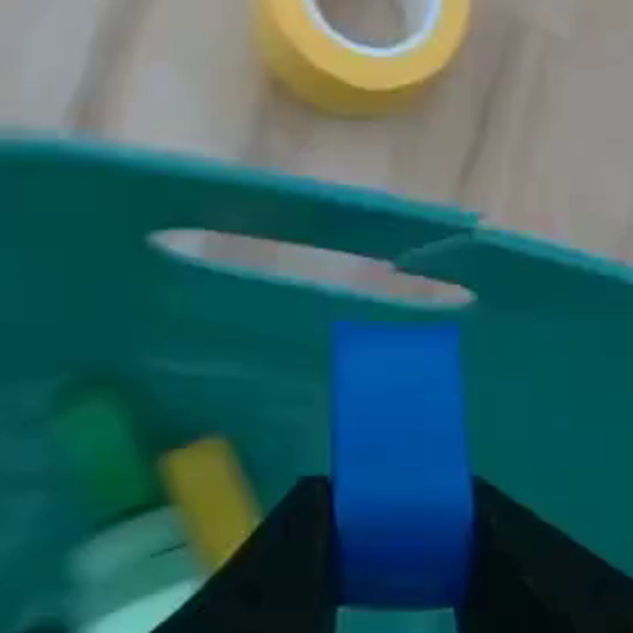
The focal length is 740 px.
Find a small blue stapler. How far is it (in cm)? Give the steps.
Location: (399, 529)
Endpoints: (403, 324), (403, 609)
Apparent size = 609 - 324 = 285 px
Actual size ≈ 3.8 cm
Distance from the camera = focal length * actual size / apparent size = 740 * 3.8 / 285 = 9.9 cm
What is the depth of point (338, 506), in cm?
9.1
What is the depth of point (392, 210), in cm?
11.2
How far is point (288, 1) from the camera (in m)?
0.212
